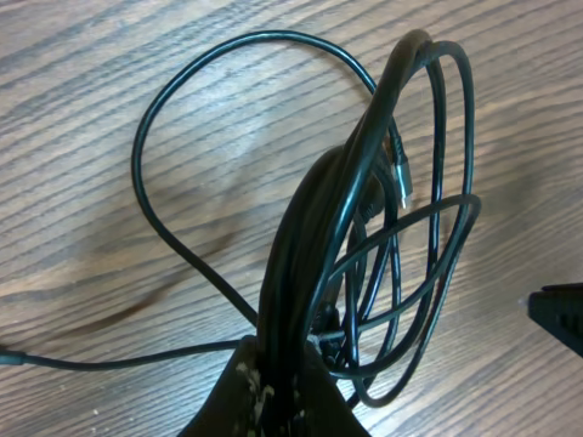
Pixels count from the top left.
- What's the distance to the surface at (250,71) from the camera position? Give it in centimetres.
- I'd say 21.0 cm.
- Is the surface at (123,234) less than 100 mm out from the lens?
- No.
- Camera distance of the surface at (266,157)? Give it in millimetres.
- I'd say 218 mm.
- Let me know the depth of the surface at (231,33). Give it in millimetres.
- Maybe 205 mm.
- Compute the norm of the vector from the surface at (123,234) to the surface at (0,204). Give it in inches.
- They're about 2.3 in apart.
